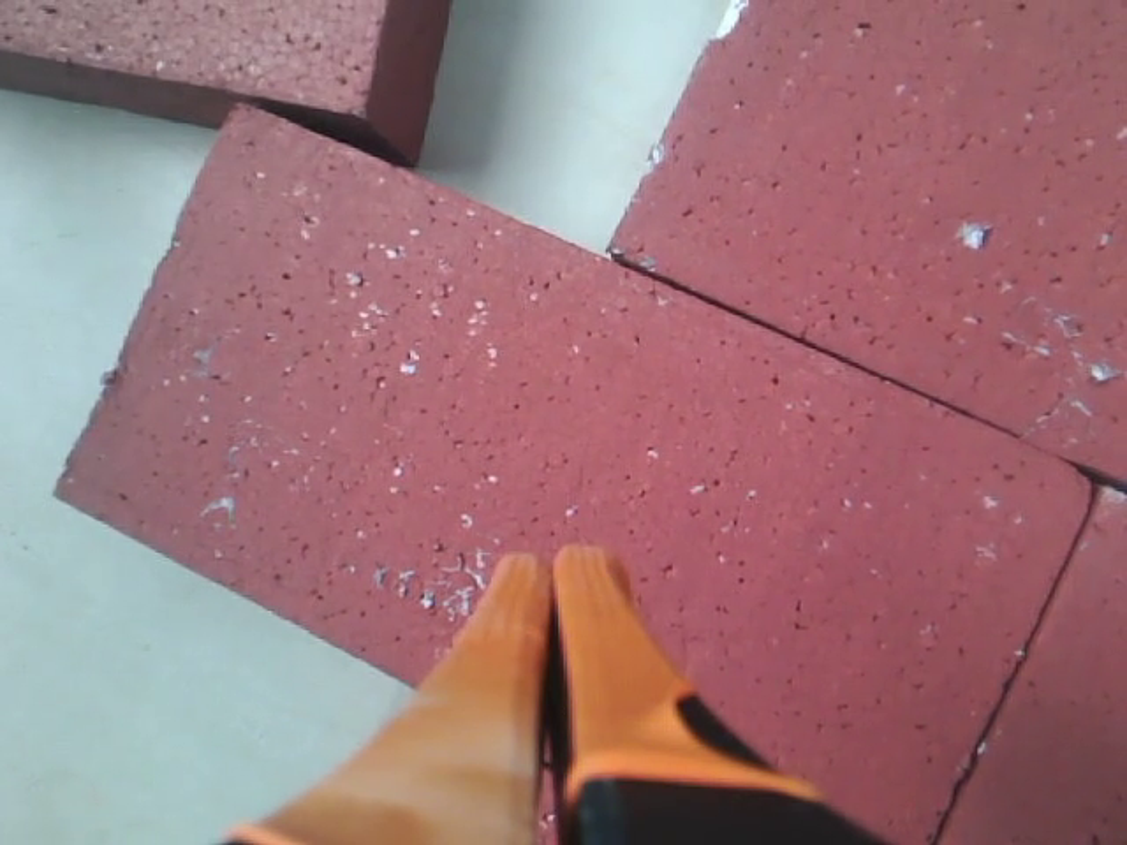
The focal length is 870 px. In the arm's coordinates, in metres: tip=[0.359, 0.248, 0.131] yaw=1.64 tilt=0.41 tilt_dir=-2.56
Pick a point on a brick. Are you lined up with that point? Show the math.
Brick: at (377, 388)
Where the gripper would land: (632, 513)
Error right in the picture ≈ -0.067 m
Error up in the picture ≈ 0.031 m
Picture right, in the arm's axes = (cos(yaw), sin(yaw)) = (cos(1.64), sin(1.64)) = (-0.069, 0.998)
Picture up, in the arm's axes = (-sin(yaw), cos(yaw)) = (-0.998, -0.069)
Move = error right × picture right + error up × picture up = -0.067 × (-0.069, 0.998) + 0.031 × (-0.998, -0.069) = (-0.026, -0.069) m
Goal = tip + move = (0.359, 0.248) + (-0.026, -0.069) = (0.333, 0.179) m
Length of the move = √((-0.026)² + (-0.069)²) = 0.074 m
Lined up (within 0.02 m)? 0.074 ≥ 0.02, so no
